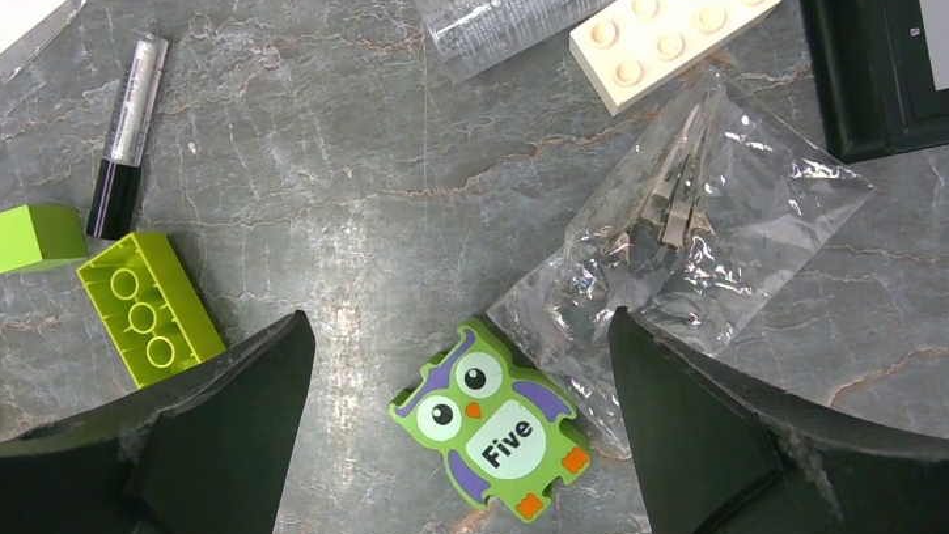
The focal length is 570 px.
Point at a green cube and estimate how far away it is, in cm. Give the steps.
Location: (30, 233)
Edge pixels: (26, 206), (42, 268)
Apparent size = sqrt((42 - 26)^2 + (268 - 206)^2) = 64 px
True size: about 2.7 cm
Depth = focal length * true size / apparent size = 570 * 2.7 / 64 = 24.0 cm
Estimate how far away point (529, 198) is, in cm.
22.3
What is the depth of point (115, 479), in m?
0.065
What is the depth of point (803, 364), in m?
0.209
